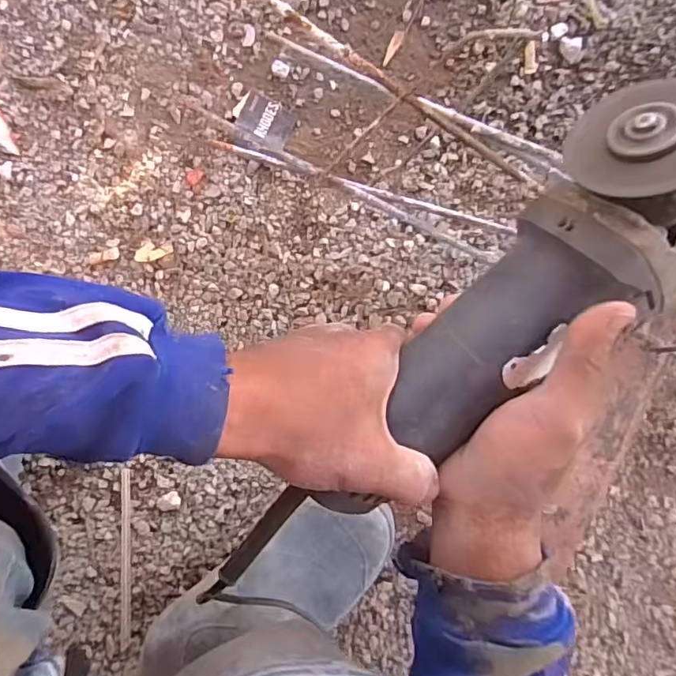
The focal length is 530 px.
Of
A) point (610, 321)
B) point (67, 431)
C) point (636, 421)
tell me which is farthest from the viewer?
point (636, 421)

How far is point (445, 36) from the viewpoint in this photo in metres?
0.52

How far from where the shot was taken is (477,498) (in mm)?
282

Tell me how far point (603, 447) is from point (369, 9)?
0.46 meters

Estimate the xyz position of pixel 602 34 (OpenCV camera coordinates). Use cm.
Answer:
(26.5, -30.8, 52.9)

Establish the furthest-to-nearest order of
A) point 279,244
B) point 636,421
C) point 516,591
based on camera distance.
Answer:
point 279,244 > point 636,421 > point 516,591

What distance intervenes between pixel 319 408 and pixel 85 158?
1.317ft

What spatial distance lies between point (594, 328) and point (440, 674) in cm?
19.6

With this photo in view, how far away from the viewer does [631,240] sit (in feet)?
0.82

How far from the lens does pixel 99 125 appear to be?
18.90 inches

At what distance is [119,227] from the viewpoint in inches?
19.64

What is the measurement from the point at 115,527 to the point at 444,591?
1.193 feet

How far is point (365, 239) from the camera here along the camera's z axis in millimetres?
530

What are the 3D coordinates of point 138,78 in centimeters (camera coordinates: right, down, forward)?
(-20.0, -26.0, 48.4)

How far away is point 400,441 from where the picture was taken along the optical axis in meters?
0.28

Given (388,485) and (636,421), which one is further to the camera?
(636,421)

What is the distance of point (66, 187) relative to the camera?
0.49 metres

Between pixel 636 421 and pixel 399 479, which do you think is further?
pixel 636 421

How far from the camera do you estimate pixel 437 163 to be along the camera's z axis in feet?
1.74

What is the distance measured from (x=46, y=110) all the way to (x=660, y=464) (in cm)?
72.2

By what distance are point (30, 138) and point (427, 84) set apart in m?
0.41

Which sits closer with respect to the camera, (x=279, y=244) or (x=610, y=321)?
(x=610, y=321)

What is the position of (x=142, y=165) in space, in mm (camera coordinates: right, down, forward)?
(-196, -173, 493)
